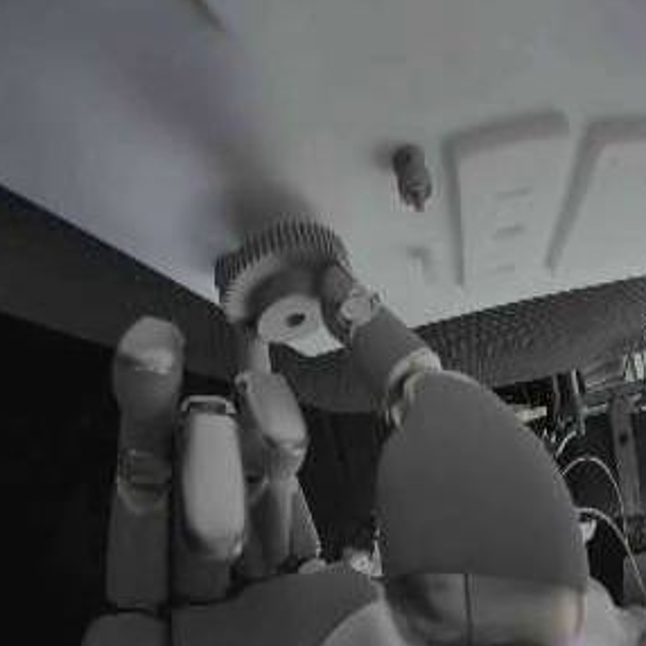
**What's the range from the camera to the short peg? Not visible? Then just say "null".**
~0.111 m.

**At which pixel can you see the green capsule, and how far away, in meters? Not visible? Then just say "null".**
null

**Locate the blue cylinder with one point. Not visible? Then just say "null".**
null

